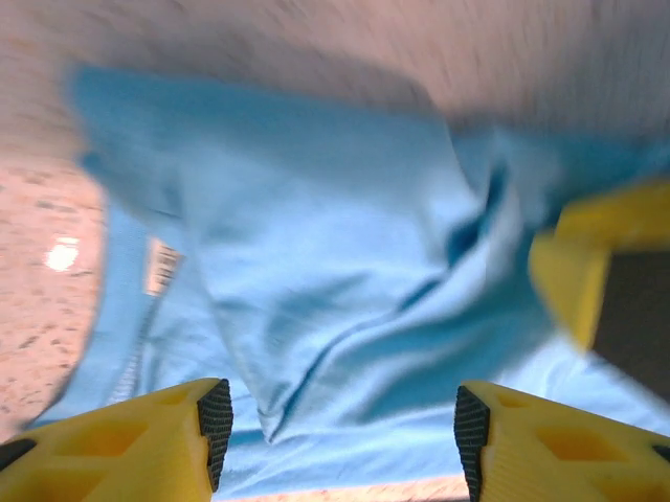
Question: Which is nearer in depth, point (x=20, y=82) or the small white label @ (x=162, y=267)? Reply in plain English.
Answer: Point (x=20, y=82) is closer to the camera.

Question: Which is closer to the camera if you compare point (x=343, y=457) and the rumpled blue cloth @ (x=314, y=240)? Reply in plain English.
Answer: The rumpled blue cloth @ (x=314, y=240) is nearer.

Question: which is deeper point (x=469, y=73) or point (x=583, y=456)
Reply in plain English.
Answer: Point (x=469, y=73), I'd say.

